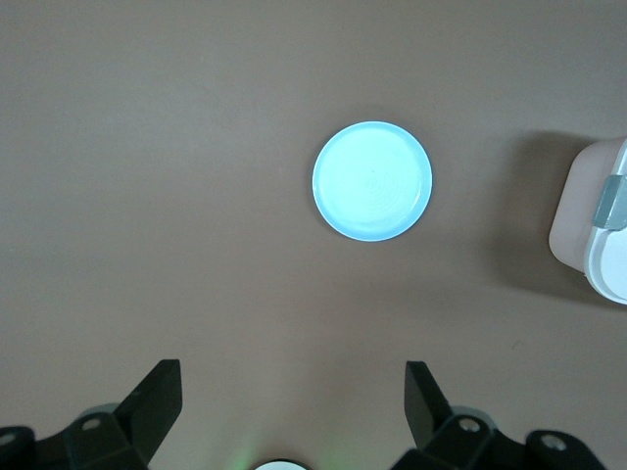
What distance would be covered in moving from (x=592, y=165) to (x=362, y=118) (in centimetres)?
33.1

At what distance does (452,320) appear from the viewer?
2.121 ft

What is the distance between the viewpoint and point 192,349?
2.209ft

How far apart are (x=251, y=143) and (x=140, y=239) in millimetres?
250

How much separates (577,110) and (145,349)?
0.819 metres

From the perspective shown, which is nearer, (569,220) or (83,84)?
(569,220)

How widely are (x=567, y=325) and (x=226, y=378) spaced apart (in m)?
0.599

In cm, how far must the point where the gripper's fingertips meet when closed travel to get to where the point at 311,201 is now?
47.3

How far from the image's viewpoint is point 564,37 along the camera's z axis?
1.852 feet

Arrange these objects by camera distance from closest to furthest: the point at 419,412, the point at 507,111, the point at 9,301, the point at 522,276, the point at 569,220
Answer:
the point at 419,412 → the point at 569,220 → the point at 507,111 → the point at 522,276 → the point at 9,301

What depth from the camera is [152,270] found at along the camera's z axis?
0.651 m

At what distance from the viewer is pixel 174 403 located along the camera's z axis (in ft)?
0.478

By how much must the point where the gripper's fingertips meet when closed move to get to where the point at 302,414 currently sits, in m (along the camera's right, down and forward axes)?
(-0.016, 0.257, 0.523)

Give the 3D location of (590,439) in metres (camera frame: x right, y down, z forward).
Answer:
(0.489, 0.358, 0.674)

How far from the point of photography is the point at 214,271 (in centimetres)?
64.8

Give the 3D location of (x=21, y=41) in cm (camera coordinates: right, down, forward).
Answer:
(-46.6, -31.2, 59.6)

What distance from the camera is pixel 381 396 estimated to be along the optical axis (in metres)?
0.675

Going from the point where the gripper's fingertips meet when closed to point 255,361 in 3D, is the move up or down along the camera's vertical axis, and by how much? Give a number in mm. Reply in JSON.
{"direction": "down", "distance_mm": 155}

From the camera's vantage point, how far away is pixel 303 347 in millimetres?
665

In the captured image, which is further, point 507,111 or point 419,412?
point 507,111

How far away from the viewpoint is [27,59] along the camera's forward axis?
60.0 cm

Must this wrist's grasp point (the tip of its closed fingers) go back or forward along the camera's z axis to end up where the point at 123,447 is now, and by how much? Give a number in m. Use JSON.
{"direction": "back", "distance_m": 0.074}

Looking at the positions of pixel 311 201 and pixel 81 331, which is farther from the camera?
pixel 81 331

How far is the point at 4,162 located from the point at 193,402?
0.525m

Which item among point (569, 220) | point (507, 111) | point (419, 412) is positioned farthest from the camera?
point (507, 111)

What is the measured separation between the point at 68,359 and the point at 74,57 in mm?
521

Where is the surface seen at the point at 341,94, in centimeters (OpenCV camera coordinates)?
(3.9, -22.6, 59.1)
